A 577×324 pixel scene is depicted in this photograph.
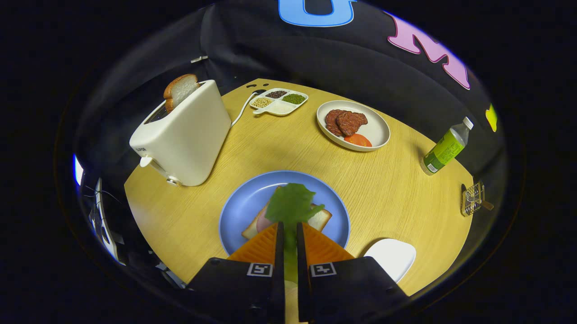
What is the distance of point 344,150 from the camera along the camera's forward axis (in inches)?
12.47

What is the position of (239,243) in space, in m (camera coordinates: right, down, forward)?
(-0.081, 0.133, 0.189)

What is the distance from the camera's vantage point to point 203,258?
6.87 inches

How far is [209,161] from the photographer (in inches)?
10.60

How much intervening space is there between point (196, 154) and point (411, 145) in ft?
1.814

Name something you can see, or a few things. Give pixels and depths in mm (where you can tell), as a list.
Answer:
- bread (321, 219): 203 mm
- blue plate (243, 202): 229 mm
- toaster (185, 135): 191 mm
- lettuce (292, 207)
- tabletop (387, 189): 260 mm

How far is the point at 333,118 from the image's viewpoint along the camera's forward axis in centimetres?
35.9

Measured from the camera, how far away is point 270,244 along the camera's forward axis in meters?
0.101

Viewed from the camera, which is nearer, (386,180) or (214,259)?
(214,259)

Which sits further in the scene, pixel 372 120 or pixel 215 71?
pixel 215 71

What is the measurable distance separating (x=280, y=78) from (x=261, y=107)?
36.0cm

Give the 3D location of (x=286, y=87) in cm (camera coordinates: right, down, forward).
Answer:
(-2.6, -37.4, 51.8)

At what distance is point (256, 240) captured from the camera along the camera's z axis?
10.5cm

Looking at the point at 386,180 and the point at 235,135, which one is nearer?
the point at 386,180

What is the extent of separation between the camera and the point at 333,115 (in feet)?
1.191

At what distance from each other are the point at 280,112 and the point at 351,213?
13.26 inches

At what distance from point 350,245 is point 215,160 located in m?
0.329

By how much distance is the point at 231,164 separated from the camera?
291mm
